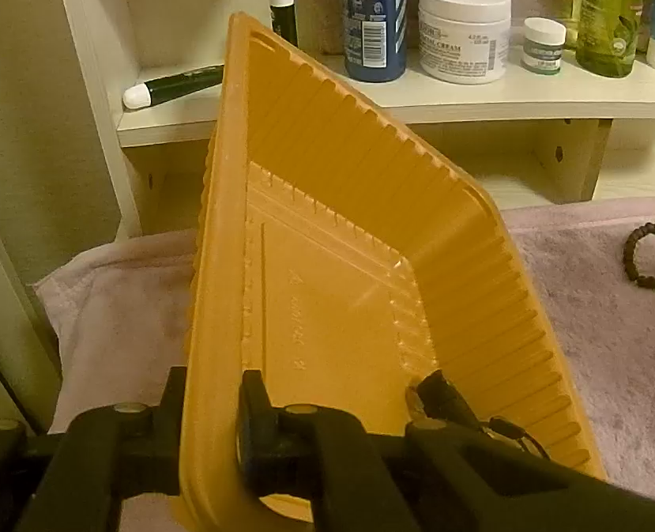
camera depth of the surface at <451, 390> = 27.0 cm
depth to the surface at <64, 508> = 6.3 cm
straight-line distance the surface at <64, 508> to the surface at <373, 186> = 29.6 cm
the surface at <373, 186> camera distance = 34.2 cm
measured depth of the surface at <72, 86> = 40.7 cm
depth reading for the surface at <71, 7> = 27.5 cm
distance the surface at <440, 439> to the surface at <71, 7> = 29.5 cm
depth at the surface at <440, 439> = 9.0 cm
